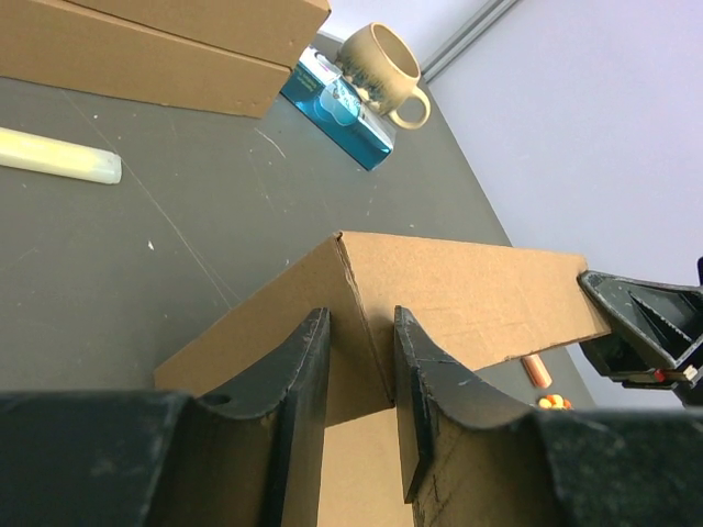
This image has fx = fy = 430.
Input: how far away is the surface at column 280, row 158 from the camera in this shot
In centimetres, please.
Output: 42.5 cm
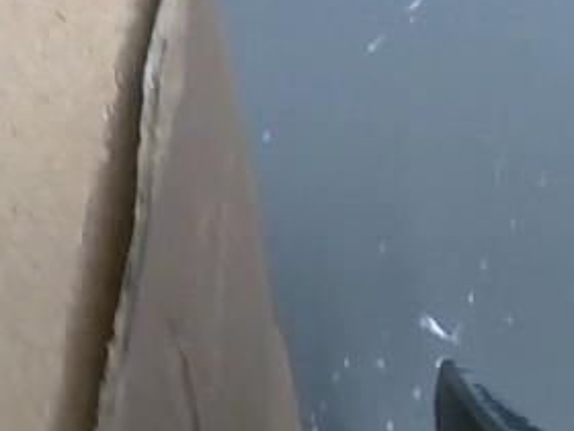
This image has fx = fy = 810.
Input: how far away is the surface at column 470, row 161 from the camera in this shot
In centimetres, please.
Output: 26.6 cm
